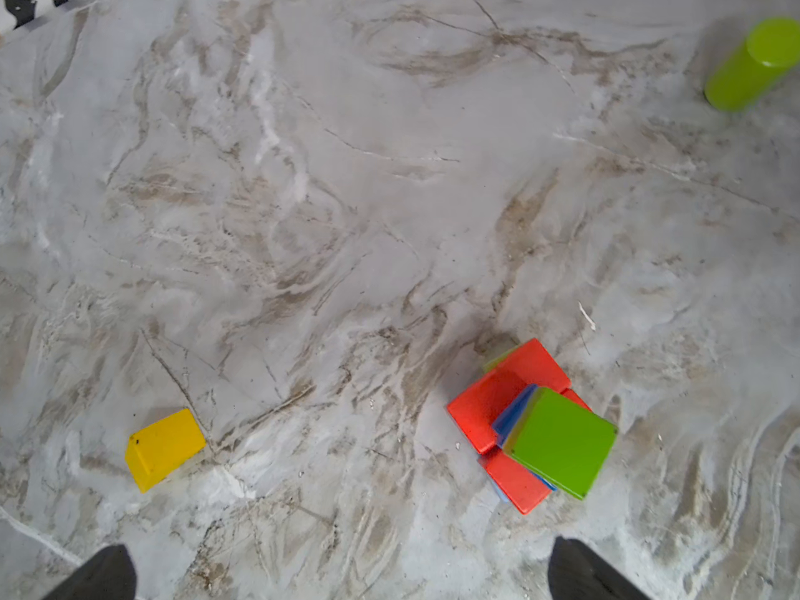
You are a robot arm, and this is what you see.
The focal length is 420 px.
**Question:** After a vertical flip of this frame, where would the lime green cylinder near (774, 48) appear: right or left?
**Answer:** right

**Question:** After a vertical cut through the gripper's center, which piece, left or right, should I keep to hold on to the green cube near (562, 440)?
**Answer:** right

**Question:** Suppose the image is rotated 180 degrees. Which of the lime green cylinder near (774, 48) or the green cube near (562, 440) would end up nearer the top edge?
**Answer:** the green cube

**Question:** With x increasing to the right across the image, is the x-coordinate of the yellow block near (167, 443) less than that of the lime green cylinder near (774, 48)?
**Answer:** yes

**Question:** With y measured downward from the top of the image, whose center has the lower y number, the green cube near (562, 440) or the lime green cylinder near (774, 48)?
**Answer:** the lime green cylinder

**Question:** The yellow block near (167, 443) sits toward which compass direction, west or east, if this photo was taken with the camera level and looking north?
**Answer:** west

